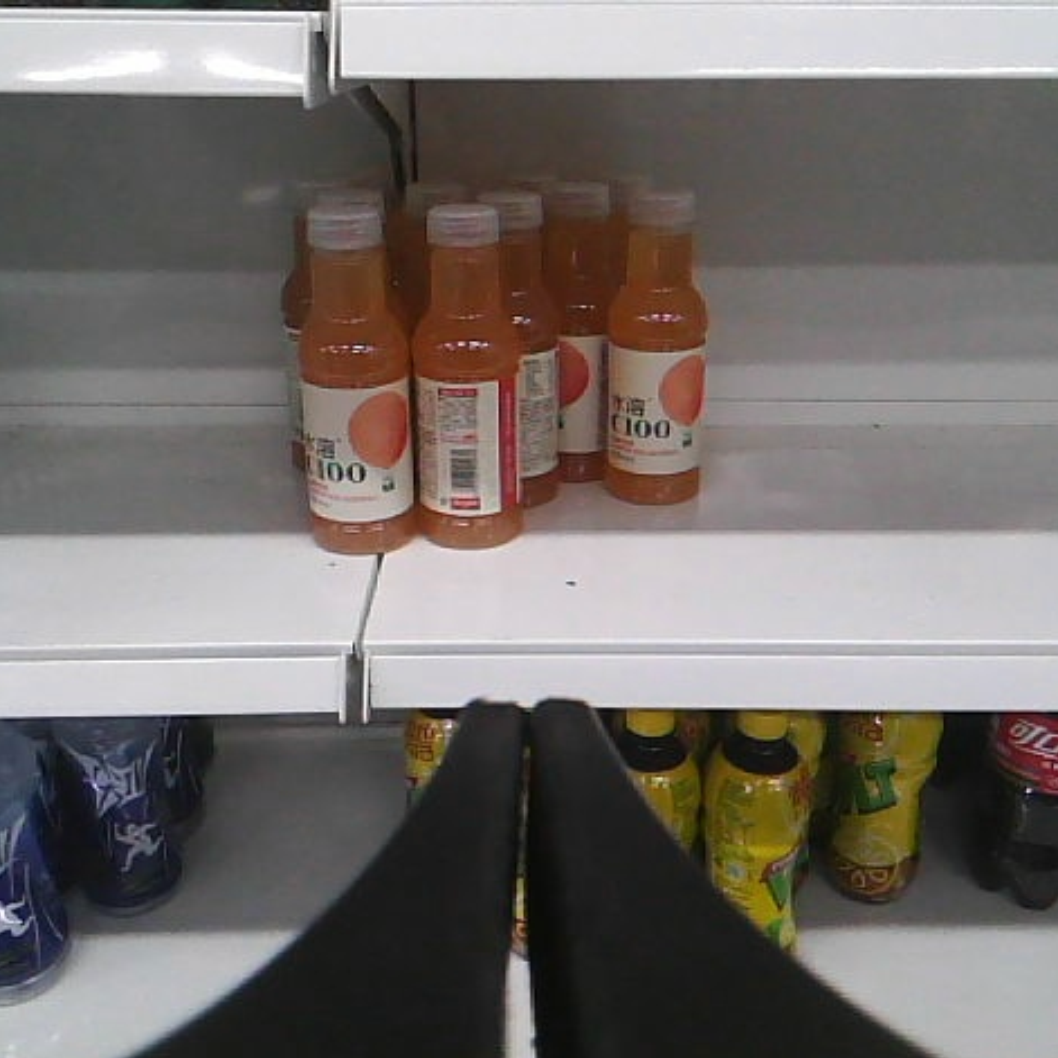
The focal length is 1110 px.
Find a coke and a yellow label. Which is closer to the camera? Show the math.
Coke: pixel (1047, 758), depth ≈ 74.9 cm
Yellow label: pixel (758, 814), depth ≈ 68.1 cm
Compare the depths: 68.1 < 74.9
Closer: yellow label
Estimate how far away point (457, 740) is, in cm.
10.3
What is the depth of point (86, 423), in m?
0.87
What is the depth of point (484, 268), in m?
0.62
